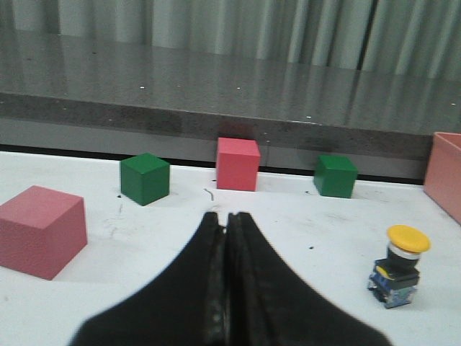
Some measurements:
Q1. Which way could the pink cube located at <42, 221> slide in the image and risk hitting the green cube located at <145, 173>, left or right?
A1. Right

Q2. Which side of the image has the green cube located at <145, 173> in it, left or right?
A2. Left

Q3. Would it be a mistake to describe the pink cube located at <42, 221> as being to the right of the yellow cap located at <407, 238> in this photo?
A3. Yes

Q4. If you scatter-plot the objects' pixel coordinates on matplotlib's default y-up axes without inverting them, which of the green cube located at <145, 173> or the yellow cap located at <407, 238> is plotted lower?
A4. The green cube

